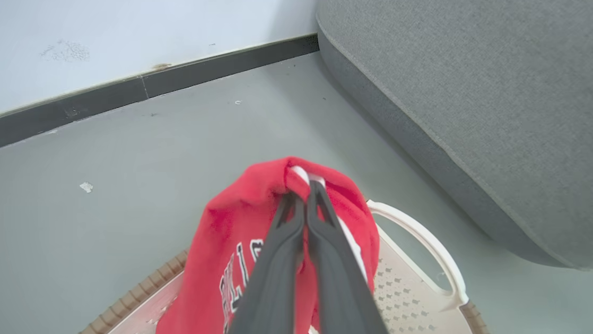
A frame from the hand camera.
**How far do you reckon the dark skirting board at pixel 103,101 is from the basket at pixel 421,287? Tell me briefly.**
I get 46 cm.

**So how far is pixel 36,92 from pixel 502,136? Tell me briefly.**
About 57 cm, straight-line.

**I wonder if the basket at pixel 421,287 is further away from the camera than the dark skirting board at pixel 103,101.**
nope

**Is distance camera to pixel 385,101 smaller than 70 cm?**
yep

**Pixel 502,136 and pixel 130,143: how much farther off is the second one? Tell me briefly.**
I'd say 9 cm.

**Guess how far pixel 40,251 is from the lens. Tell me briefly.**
The depth is 28 cm.

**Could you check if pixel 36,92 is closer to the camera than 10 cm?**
nope

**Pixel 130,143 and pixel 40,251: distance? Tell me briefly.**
approx 16 cm

